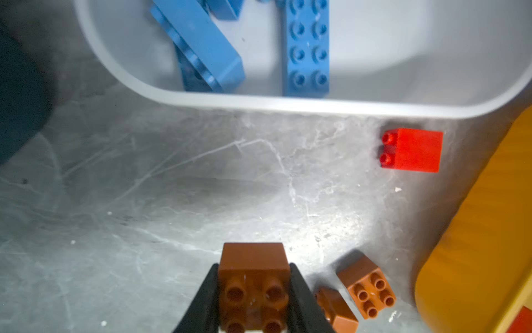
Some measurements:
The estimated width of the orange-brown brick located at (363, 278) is 1.2 inches.
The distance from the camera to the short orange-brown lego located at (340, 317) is 5.5 inches.
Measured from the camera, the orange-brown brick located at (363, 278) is 5.9 inches away.
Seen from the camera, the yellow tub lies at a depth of 5.1 inches.
